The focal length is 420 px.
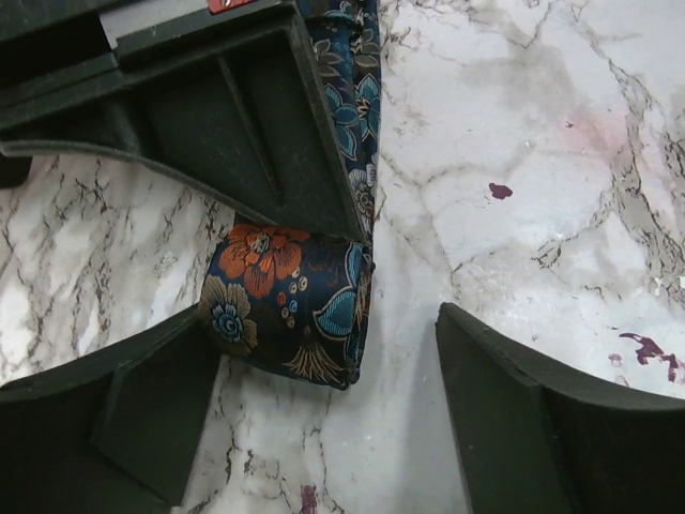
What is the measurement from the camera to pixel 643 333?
0.148 metres

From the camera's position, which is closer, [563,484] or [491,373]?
[563,484]

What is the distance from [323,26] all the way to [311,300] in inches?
5.78

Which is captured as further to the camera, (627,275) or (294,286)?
(627,275)

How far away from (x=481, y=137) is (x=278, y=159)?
0.099 metres

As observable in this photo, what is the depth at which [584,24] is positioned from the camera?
21.4cm

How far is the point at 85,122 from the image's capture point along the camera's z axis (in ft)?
0.436

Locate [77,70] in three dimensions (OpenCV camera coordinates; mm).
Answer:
(-76, -54, 118)

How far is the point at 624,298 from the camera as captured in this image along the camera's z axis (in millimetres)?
153

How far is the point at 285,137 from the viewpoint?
0.135 m

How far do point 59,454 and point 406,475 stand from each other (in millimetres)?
101

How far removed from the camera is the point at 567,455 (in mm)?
62

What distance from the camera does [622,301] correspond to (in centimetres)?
15.3

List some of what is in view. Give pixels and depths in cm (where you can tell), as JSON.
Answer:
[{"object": "tie", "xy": [287, 305]}, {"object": "marble table", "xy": [535, 161], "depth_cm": 18.0}]

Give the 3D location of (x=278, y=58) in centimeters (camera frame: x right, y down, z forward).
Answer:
(-2.0, -6.2, 12.7)

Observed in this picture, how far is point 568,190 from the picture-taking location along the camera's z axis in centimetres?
17.4

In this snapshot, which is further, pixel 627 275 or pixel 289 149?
pixel 627 275

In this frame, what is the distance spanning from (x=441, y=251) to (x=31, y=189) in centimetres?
18.6
